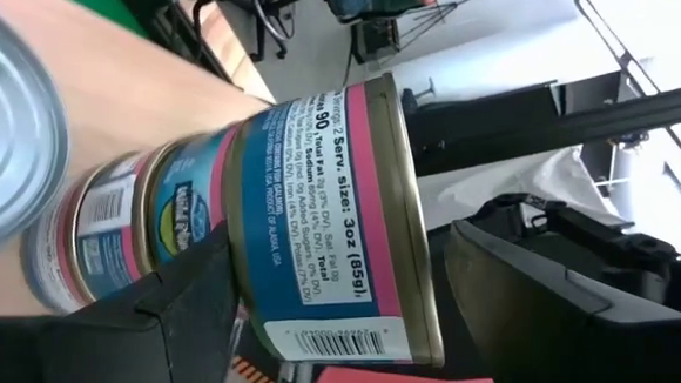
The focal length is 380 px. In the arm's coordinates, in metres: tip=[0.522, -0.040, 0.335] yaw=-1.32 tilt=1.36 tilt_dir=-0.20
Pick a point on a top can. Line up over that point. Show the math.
Top can: at (329, 242)
Spot straight below the gripper: (19, 325)
Error right in the image ~ -0.015 m (measured in the arm's xy plane; from this camera angle, the point appears right of the landing spot)
Error up in the image ~ -0.009 m (measured in the arm's xy plane; from this camera angle, the point appears above the landing spot)
Image right, in the arm's axes = (cos(yaw), sin(yaw)) = (cos(-1.32), sin(-1.32)) = (0.248, -0.969)
Image up, in the arm's axes = (-sin(yaw), cos(yaw)) = (0.969, 0.248)
Move = error right * image right + error up * image up = -0.015 * (0.248, -0.969) + (-0.009) * (0.969, 0.248) = (-0.012, 0.012) m
Goal = tip + move = (0.522, -0.040) + (-0.012, 0.012) = (0.510, -0.028) m
Distance to move = sqrt((-0.012)**2 + 0.012**2) = 0.017 m
Lined up before the move (within 0.02 m)? 0.017 < 0.02, so yes
